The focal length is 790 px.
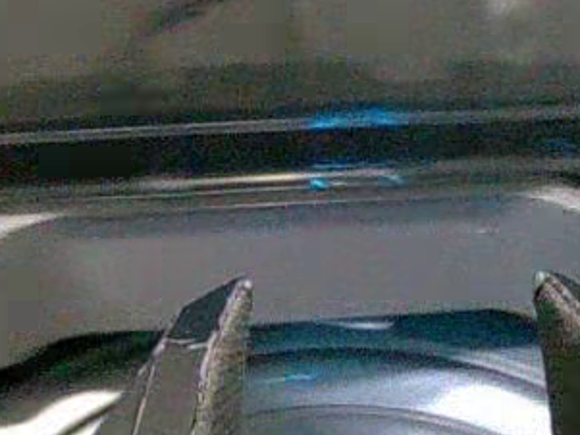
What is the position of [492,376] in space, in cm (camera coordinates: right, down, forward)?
(10.6, 8.3, 40.8)

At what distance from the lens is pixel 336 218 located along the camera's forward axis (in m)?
0.366

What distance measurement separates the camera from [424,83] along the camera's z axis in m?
0.367

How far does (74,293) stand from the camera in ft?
1.176

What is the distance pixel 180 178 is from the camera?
36.0 centimetres

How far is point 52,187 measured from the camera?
0.352m

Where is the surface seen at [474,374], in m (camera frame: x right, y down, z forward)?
(0.097, 0.082, 0.410)

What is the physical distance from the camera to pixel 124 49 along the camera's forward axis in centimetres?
34.5

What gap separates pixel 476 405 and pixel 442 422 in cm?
2.1

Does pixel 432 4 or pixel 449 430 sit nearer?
pixel 432 4

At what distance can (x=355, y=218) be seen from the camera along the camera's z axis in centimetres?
36.7

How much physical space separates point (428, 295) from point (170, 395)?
318 mm

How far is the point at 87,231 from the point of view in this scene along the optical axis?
34.9 cm

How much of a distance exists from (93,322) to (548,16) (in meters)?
0.254

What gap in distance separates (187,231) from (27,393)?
0.116 m

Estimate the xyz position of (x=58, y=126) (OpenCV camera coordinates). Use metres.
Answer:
(-0.105, -0.042, 0.356)

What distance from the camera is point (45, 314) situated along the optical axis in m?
0.358

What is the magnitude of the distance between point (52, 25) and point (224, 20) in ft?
0.242

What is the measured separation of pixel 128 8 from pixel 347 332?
196mm
